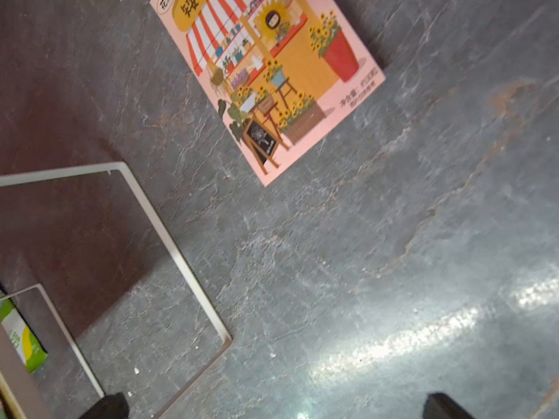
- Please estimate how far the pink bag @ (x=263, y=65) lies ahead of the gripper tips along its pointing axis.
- 19.7 centimeters
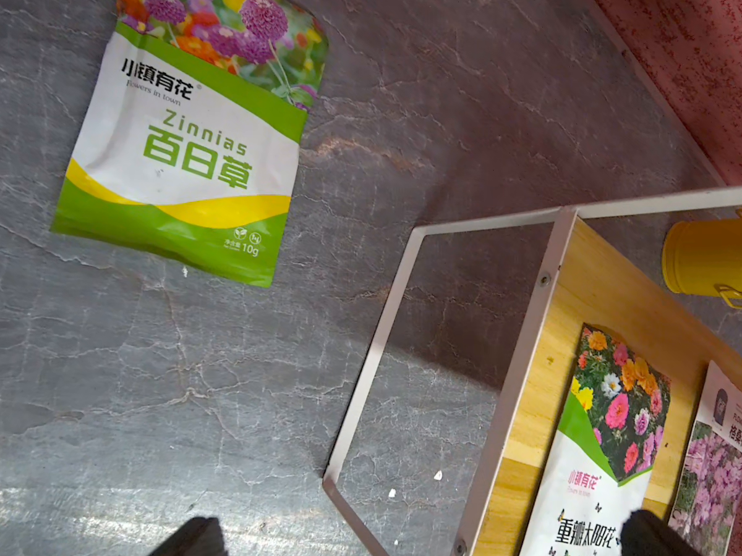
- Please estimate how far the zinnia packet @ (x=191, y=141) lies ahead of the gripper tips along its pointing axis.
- 20.2 centimeters
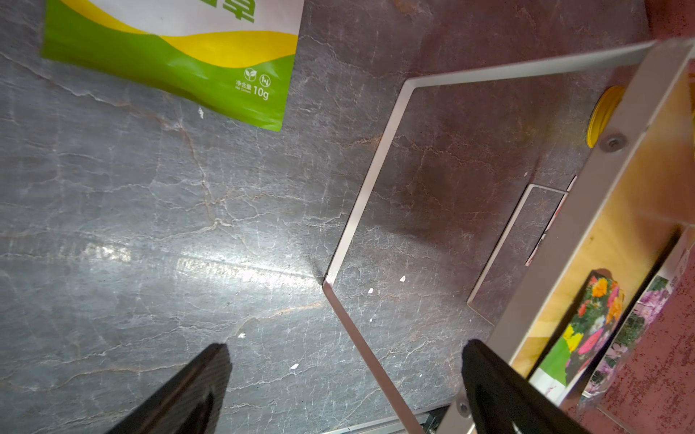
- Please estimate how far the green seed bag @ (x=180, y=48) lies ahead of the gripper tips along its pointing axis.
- 10.5 centimeters
